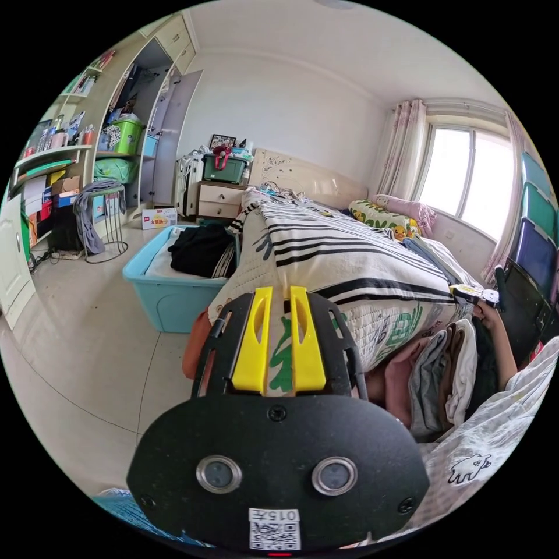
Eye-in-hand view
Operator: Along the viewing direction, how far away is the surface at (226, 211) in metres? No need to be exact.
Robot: 2.2 metres
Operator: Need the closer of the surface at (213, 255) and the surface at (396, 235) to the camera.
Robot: the surface at (213, 255)
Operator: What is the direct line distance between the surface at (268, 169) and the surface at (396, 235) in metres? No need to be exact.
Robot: 2.4 metres
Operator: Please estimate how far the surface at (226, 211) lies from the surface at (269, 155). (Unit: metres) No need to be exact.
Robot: 1.4 metres
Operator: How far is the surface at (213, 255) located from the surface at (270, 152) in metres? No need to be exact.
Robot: 2.8 metres
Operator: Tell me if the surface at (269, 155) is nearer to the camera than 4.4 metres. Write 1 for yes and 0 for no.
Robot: 1
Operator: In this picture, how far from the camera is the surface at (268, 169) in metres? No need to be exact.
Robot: 2.5 metres
